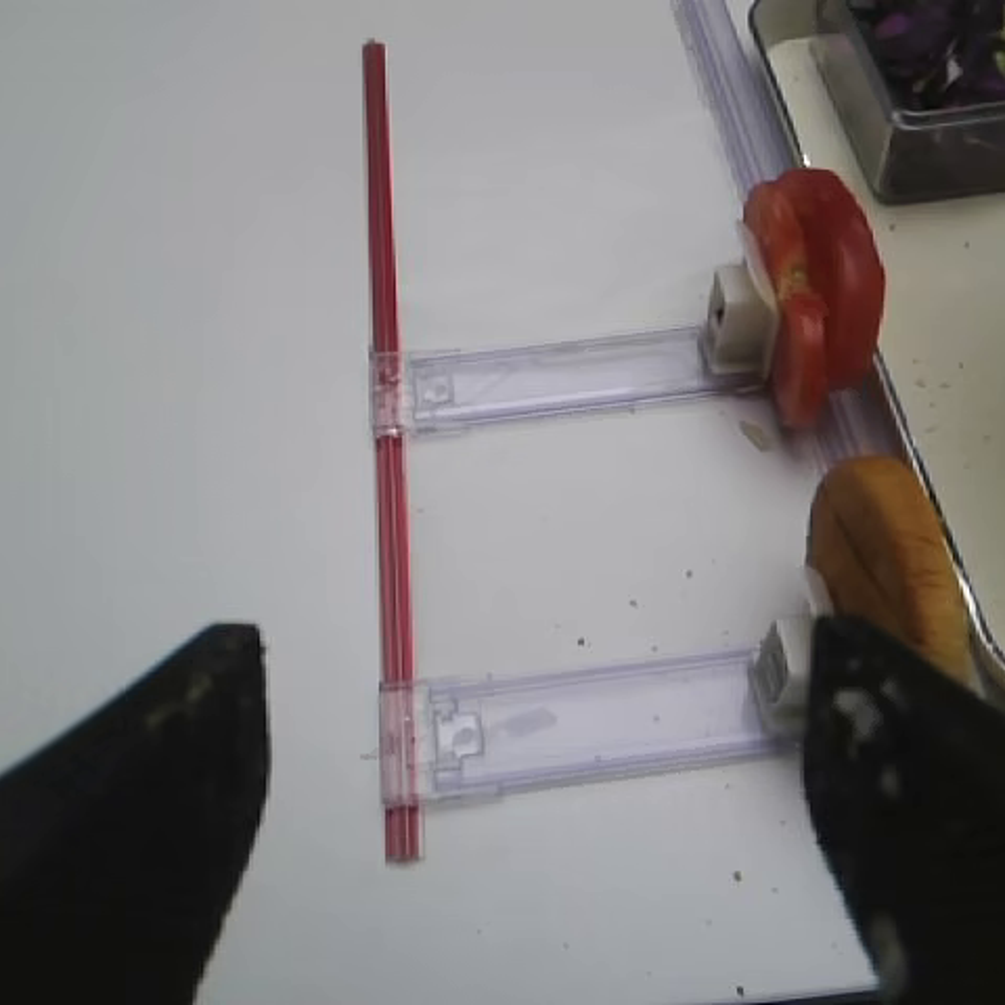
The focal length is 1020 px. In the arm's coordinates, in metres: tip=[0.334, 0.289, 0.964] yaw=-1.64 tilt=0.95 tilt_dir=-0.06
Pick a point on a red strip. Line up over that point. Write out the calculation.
Red strip: pixel (390, 451)
Going straight down, the gripper lands at: (542, 945)
Gap right in the image ≈ -0.054 m
Gap up in the image ≈ 0.166 m
Image right, in the arm's axes = (cos(yaw), sin(yaw)) = (cos(-1.64), sin(-1.64)) = (-0.069, -0.998)
Image up, in the arm's axes = (-sin(yaw), cos(yaw)) = (0.998, -0.069)
Move = gap right × image right + gap up × image up = -0.054 × (-0.069, -0.998) + 0.166 × (0.998, -0.069) = (0.169, 0.042) m
Target = tip + move = (0.334, 0.289) + (0.169, 0.042) = (0.503, 0.331) m
Length of the move = √(0.169² + 0.042²) = 0.174 m
Lined up already (within 0.02 m)? 0.174 ≥ 0.02, so no
